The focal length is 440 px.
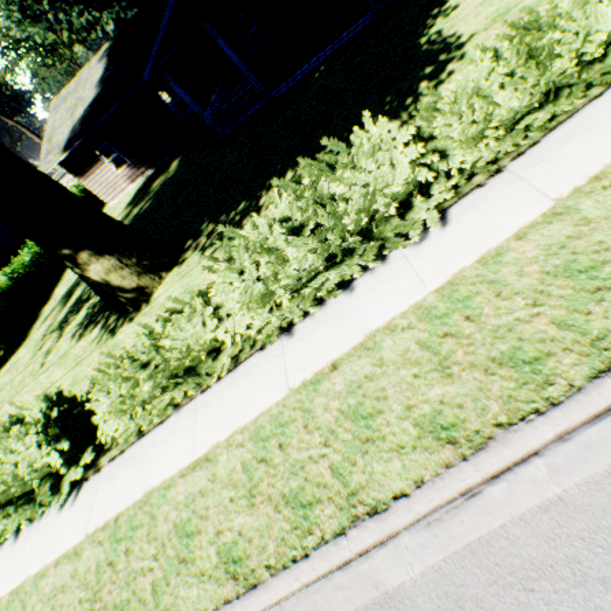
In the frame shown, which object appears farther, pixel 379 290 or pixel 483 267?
pixel 379 290

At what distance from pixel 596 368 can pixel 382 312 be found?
2.54 metres

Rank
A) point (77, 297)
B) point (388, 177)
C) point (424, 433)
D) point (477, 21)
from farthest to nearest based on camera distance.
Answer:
point (77, 297) > point (477, 21) > point (388, 177) > point (424, 433)

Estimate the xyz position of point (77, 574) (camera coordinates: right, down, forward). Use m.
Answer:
(-3.13, 3.66, 6.76)

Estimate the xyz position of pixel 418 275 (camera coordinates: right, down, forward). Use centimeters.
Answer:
(147, -41, 553)

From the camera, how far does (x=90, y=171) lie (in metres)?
24.0

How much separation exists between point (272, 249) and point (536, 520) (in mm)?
4506

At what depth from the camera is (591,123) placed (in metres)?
4.99

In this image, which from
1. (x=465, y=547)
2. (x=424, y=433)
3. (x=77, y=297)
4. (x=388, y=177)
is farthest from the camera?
(x=77, y=297)

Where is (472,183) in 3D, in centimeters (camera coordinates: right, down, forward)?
(233, -171, 581)

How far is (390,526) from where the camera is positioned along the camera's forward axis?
406 cm

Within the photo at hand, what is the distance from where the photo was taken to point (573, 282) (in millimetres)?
4069

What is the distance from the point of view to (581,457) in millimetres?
3421

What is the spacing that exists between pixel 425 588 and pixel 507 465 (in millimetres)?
1160

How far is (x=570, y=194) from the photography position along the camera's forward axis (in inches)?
182

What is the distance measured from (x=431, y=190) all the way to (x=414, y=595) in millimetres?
4665

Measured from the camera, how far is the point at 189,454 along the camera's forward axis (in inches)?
261

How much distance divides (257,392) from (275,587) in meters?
2.39

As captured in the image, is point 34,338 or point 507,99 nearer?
point 507,99

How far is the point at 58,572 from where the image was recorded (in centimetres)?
711

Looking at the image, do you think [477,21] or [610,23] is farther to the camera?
[477,21]

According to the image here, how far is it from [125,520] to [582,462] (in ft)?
19.7

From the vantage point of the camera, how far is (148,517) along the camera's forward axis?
6.42 m
